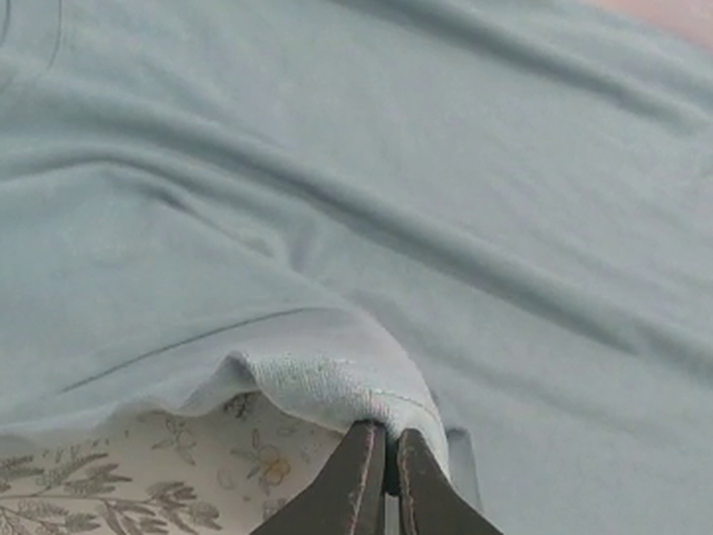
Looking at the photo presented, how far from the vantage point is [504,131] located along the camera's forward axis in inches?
19.51

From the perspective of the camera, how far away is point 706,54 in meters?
0.627

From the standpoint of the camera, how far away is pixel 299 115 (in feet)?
1.415

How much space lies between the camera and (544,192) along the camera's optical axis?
0.488m

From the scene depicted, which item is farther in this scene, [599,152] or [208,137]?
[599,152]

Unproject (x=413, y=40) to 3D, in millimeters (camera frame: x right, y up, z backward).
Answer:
(36, 140, -496)

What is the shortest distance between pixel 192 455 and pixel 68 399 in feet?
0.183

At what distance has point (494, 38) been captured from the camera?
525mm

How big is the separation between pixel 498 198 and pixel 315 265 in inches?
5.34

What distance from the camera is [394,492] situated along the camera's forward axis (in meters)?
0.103

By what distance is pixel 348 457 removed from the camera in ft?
0.395

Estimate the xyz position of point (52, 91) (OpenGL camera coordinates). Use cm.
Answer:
(-14.1, 8.1, -37.5)

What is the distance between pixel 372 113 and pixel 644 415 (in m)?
0.238

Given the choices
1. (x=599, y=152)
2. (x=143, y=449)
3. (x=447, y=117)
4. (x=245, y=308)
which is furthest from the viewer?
(x=599, y=152)

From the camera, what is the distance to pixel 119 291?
0.346 m

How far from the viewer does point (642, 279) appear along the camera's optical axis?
0.493m

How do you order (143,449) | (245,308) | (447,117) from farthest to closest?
(447,117)
(245,308)
(143,449)

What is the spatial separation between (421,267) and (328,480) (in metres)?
0.317

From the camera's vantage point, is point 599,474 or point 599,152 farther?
point 599,152

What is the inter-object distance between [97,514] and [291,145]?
0.694 ft

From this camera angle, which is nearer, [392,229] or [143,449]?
[143,449]

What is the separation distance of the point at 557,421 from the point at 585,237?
5.11 inches

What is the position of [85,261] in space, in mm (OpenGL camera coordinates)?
(-118, 2, -346)
